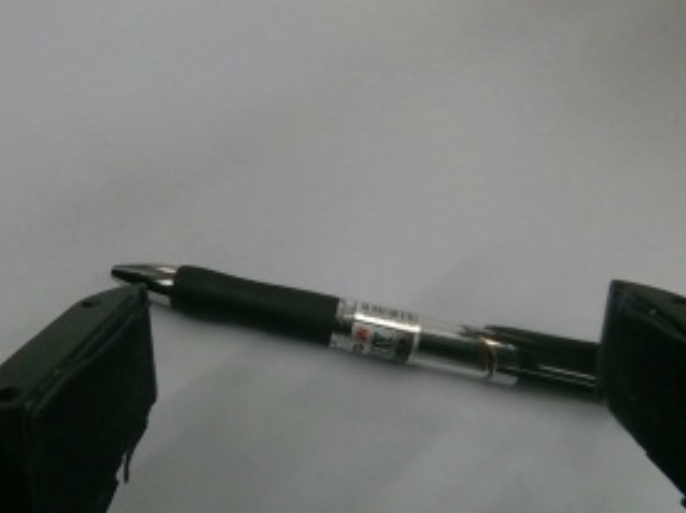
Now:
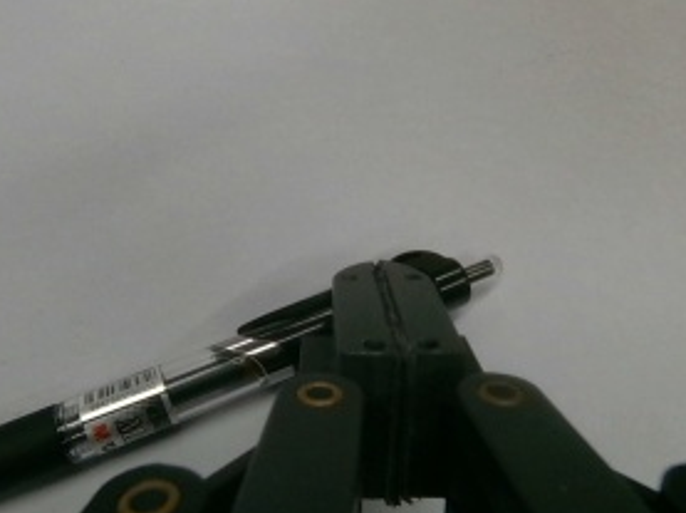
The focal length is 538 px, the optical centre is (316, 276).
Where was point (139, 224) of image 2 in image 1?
[356, 124]
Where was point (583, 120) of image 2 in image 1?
out of view
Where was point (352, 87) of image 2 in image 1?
[505, 39]
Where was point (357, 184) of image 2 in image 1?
[516, 107]
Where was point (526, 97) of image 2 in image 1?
[645, 53]
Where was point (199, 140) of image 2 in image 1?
[392, 69]
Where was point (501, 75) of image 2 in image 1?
[624, 36]
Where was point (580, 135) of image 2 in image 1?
out of view
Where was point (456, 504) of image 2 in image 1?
on the gripper
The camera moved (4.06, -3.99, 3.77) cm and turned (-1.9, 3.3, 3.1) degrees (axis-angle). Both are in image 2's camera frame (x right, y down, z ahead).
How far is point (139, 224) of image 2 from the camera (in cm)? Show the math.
In image 1: (356, 124)
Lens distortion: small
Corrected for the turn = (356, 124) rotated by (1.9, -3.3, -3.1) degrees = (316, 104)
Shift in x = 316 − 139 = 177 px
Pixels from centre = 316 − 316 = 0 px
Depth = (focal length × move right − pixels from centre × move ahead) ÷ shift = (538 × 4.06 − 0 × 3.77) ÷ 177 = (2184.28 − 0) ÷ 177 = 2184.28 ÷ 177 = 12.3 cm
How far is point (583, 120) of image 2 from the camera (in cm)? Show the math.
In image 1: out of view, so can't triangulate
Depth ≈ 15.4 cm
